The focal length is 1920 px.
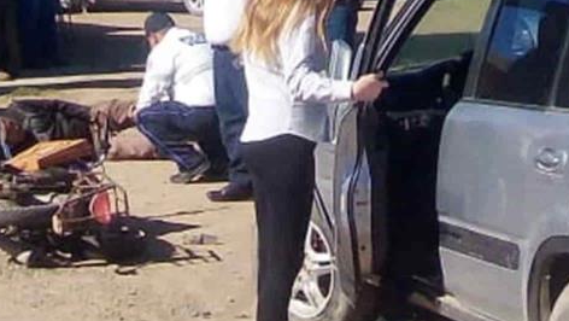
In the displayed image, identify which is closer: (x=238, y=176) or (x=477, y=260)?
(x=477, y=260)

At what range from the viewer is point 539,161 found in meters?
6.19

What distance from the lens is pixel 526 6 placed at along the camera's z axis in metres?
6.61

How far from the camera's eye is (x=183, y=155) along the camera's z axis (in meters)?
12.0

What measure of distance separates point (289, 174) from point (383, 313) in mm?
982

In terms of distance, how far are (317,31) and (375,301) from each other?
4.06ft

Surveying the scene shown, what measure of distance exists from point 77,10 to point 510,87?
20.8 meters

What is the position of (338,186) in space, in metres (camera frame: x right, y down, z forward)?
(0.20, 0.10, 7.26)

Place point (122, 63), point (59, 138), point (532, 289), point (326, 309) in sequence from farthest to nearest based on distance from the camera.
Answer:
point (122, 63) → point (59, 138) → point (326, 309) → point (532, 289)

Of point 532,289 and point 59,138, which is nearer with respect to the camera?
point 532,289

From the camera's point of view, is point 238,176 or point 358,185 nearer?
point 358,185

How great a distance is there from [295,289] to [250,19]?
5.04 feet

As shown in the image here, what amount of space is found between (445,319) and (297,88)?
1.29m

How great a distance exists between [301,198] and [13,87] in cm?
1006

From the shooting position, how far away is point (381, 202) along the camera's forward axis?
7.16 metres

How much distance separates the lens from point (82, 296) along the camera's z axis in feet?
30.6

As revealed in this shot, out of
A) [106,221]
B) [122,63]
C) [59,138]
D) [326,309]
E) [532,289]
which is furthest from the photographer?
[122,63]

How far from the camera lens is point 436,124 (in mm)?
7285

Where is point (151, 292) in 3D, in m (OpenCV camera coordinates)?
(-0.65, 0.65, 9.38)

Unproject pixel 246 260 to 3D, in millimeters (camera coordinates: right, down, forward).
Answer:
(-197, 516, 9941)

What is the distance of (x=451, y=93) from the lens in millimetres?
7799

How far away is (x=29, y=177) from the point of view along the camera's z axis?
986cm

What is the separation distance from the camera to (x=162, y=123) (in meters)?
11.8
